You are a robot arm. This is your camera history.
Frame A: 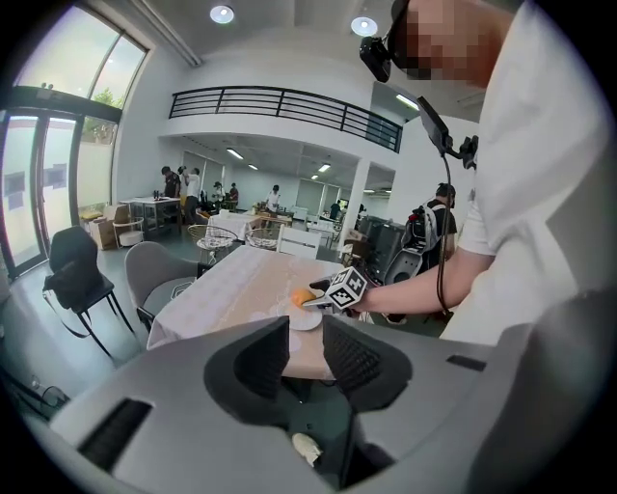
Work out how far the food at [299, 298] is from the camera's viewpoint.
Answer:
Looking through the camera, the food at [299, 298] is about 48 cm away.
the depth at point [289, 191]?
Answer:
Point [289, 191] sits 557 cm from the camera.
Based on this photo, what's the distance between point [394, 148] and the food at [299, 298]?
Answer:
As the crow flies, point [394, 148] to the food at [299, 298] is 432 cm.
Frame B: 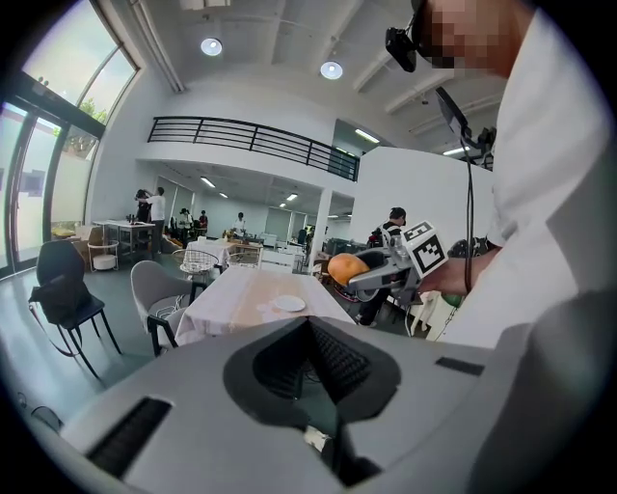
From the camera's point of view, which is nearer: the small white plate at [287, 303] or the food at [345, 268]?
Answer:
Between the small white plate at [287, 303] and the food at [345, 268], the one closer to the camera is the food.
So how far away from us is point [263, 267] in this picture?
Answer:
Point [263, 267] appears at a camera distance of 146 cm.
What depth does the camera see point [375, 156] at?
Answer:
The camera depth at point [375, 156] is 331 cm.
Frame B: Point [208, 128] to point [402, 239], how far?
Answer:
The estimated distance from point [402, 239] to point [208, 128] is 470 cm.
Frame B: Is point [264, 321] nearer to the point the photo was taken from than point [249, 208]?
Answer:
yes
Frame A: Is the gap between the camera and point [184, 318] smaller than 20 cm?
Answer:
no
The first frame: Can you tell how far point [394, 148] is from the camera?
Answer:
Looking through the camera, point [394, 148] is about 300 cm away.
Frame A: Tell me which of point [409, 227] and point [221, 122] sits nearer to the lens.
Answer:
Weighing point [409, 227] against point [221, 122] for camera distance, the nearer is point [409, 227].
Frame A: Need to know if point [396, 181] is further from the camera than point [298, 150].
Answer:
no
